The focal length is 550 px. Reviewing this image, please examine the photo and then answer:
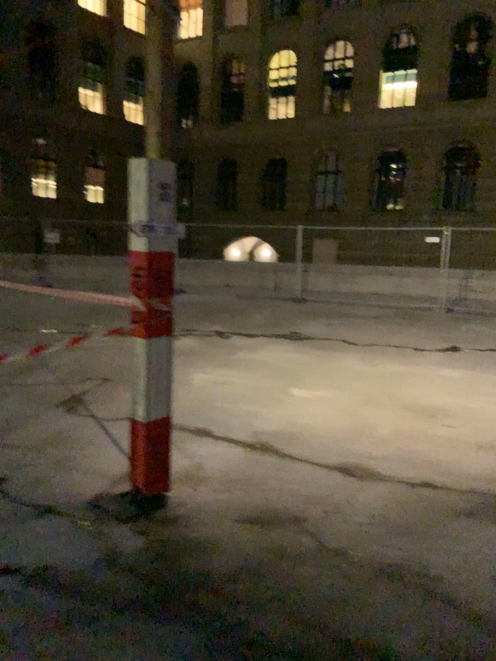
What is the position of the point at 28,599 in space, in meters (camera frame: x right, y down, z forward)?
(-0.96, 1.21, 2.42)

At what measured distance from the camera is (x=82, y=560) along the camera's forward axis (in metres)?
2.72

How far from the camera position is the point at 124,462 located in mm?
3895

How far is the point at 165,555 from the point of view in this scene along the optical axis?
2.79m

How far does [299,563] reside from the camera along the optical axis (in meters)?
2.74

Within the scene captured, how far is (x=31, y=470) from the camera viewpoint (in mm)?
3826

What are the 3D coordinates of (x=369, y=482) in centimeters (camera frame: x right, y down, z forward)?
(83, 108, 375)

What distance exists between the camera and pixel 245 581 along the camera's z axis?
2588 mm

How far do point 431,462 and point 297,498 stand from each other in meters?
1.19

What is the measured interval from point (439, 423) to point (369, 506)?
1.64 metres

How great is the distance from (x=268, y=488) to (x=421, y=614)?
1.41 m

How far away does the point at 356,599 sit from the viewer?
8.05 ft

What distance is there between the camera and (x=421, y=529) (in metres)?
3.12

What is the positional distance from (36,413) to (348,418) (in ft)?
9.16

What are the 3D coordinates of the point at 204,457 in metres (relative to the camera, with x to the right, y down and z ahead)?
(-0.32, 0.99, 4.11)

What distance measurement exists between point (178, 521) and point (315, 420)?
200cm

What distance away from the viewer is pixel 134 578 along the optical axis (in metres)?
2.59
